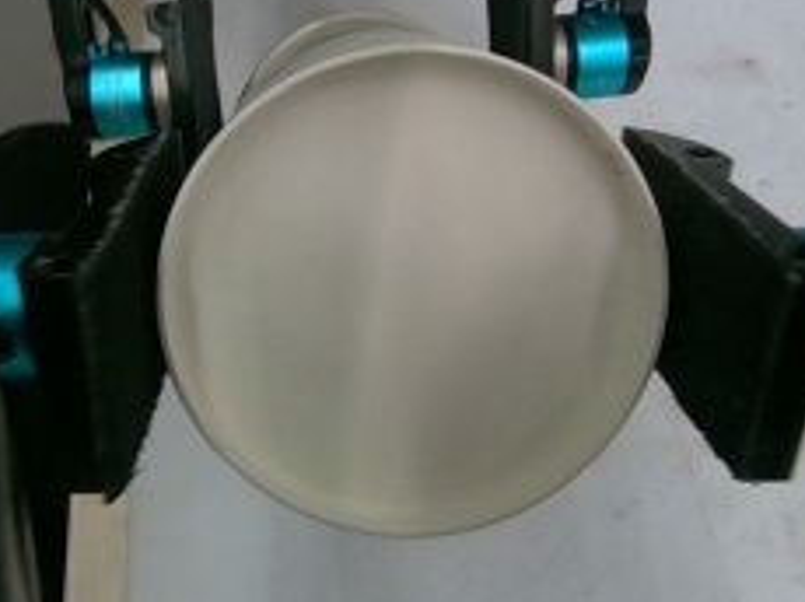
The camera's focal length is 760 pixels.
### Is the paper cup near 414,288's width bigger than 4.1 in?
no

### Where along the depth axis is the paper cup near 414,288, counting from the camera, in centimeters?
~8.4 cm

